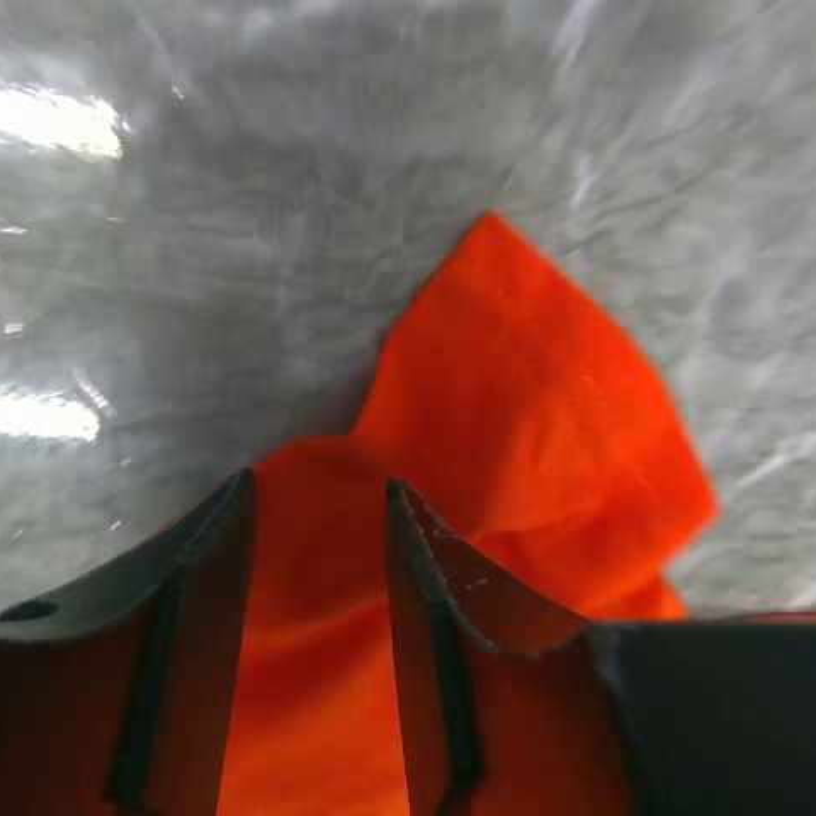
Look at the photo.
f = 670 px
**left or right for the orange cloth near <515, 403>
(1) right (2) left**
1

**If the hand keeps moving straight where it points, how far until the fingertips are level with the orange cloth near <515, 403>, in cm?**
1.5 cm.

